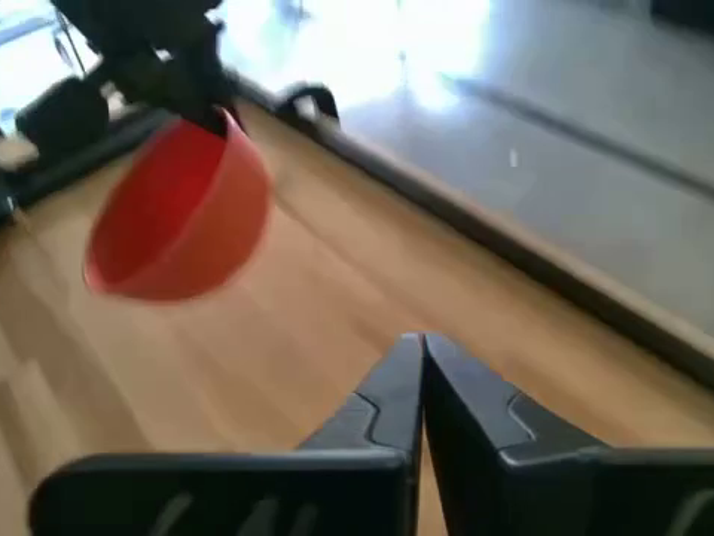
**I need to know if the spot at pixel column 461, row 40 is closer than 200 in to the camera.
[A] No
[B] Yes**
B

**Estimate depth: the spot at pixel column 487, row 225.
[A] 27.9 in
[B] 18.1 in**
B

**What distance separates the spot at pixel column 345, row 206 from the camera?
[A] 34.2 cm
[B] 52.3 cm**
B

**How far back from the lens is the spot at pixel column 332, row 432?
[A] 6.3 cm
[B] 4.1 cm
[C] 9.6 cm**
A

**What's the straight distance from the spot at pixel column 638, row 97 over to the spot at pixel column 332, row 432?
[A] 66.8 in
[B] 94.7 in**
B

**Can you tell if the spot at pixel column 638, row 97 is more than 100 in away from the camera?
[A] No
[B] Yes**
A

